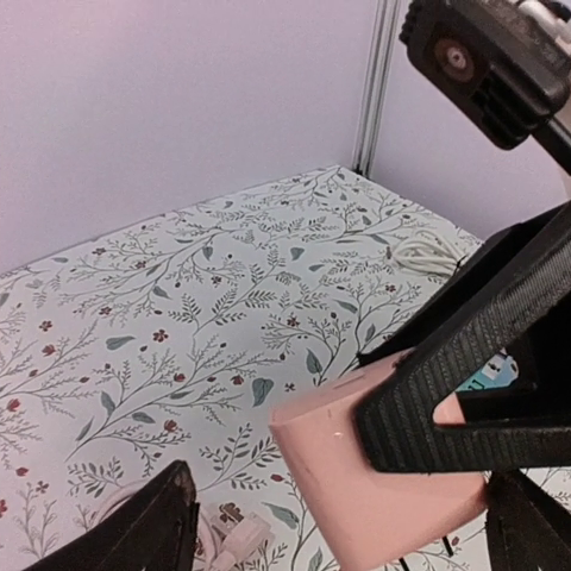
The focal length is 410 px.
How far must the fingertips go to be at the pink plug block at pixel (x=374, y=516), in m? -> The gap is 0.015 metres.
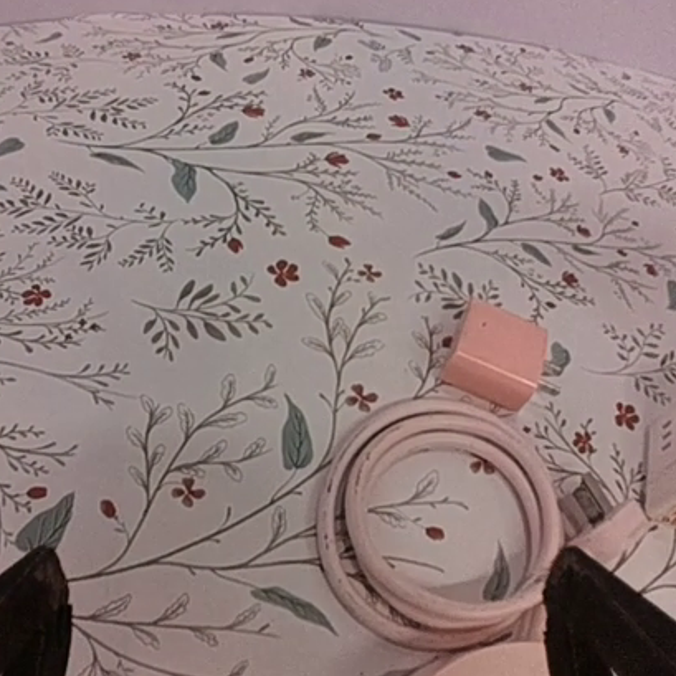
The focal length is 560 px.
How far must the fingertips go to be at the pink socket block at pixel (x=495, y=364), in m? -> The gap is 0.171 metres.
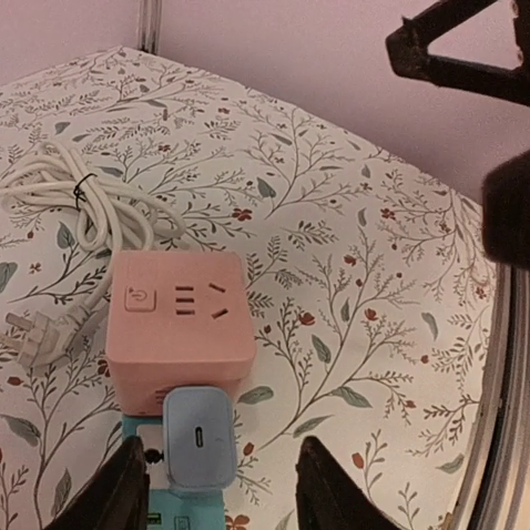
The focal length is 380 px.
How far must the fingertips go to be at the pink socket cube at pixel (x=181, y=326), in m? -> The gap is 0.064 metres.
